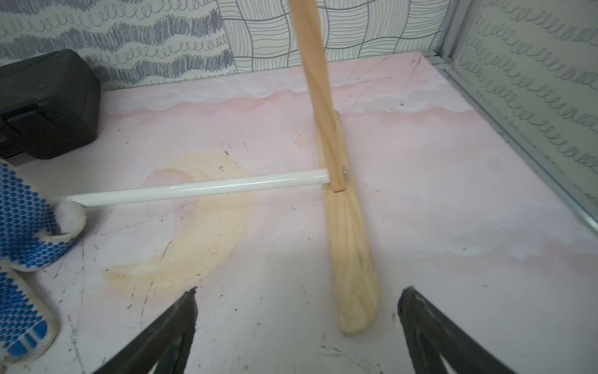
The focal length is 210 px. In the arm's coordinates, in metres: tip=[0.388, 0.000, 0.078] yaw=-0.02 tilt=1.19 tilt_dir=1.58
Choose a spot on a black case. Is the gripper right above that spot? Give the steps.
Black case: at (48, 84)
Spot straight below the gripper: (304, 329)
Offset right in the picture ≈ -0.306 m
Offset up in the picture ≈ 0.226 m
Picture right, in the arm's axes = (cos(yaw), sin(yaw)) = (cos(-0.02), sin(-0.02)) = (1.000, -0.020)
Picture up, in the arm's axes = (-sin(yaw), cos(yaw)) = (0.020, 1.000)
Move = offset right × picture right + offset up × picture up = -0.306 × (1.000, -0.020) + 0.226 × (0.020, 1.000) = (-0.301, 0.232) m
Target = tip + move = (0.388, 0.000) + (-0.301, 0.232) = (0.087, 0.232) m
Length of the move = √((-0.301)² + 0.232²) = 0.380 m
Lined up (within 0.02 m)? 0.380 ≥ 0.02, so no
